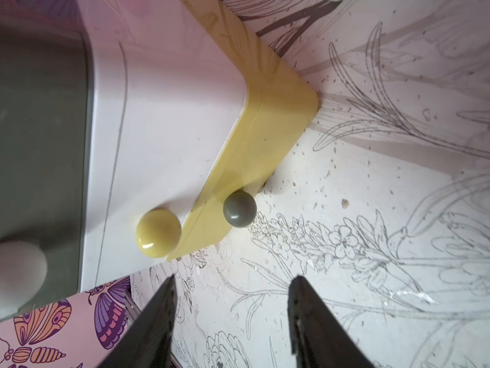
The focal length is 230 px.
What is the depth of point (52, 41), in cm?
7.2
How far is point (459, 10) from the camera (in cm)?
11.3
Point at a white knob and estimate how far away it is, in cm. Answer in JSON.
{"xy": [3, 280], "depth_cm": 9.7}
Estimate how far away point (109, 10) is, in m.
0.105
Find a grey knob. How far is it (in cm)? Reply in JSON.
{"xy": [239, 211], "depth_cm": 18.3}
